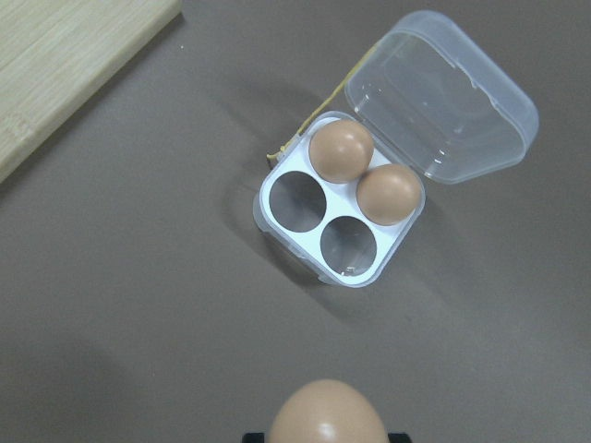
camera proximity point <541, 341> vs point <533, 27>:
Point <541, 341>.
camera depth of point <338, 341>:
32 centimeters.
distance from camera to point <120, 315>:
28 centimeters.
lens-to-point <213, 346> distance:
29 centimeters.
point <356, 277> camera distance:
30 centimeters.
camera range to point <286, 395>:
30 centimeters.
